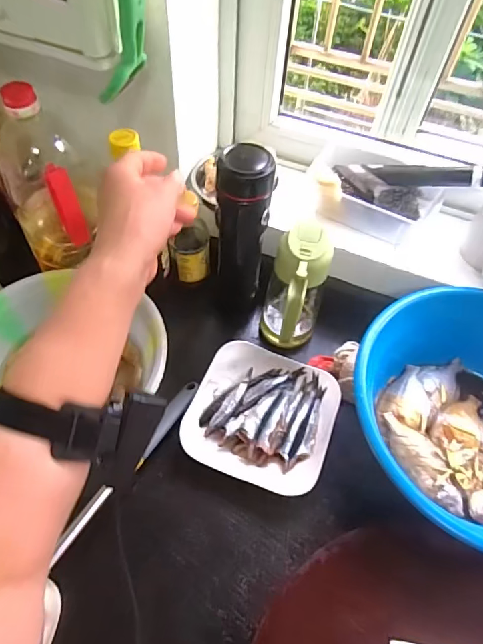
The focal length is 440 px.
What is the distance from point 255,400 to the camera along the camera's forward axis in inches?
21.57

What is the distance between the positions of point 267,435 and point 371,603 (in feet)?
0.624

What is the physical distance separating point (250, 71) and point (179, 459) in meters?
0.509

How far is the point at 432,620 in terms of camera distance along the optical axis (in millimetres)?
422

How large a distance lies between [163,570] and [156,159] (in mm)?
414

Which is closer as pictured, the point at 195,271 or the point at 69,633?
the point at 69,633

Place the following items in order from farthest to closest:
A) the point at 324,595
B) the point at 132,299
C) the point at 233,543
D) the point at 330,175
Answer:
the point at 330,175, the point at 233,543, the point at 324,595, the point at 132,299

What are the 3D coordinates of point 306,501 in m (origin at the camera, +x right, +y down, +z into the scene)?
(0.074, 0.205, 0.503)

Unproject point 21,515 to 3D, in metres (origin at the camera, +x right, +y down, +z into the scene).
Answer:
(-0.126, 0.111, 0.251)

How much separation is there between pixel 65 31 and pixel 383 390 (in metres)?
0.517

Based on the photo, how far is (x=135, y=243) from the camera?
30.4cm

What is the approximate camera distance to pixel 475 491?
506 millimetres

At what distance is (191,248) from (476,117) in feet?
2.513

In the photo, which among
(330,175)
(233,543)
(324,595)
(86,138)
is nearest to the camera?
(324,595)

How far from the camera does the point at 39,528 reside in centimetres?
25.8

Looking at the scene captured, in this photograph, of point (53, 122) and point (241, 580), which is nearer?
point (241, 580)

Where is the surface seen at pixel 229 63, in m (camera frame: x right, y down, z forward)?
(-0.016, -0.341, 0.585)

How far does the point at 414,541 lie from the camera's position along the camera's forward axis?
0.456m

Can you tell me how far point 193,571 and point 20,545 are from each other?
269 millimetres

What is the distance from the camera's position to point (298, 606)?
42.3cm

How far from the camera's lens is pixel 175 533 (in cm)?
48.6

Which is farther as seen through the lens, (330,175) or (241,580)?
(330,175)

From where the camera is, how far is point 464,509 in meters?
0.497
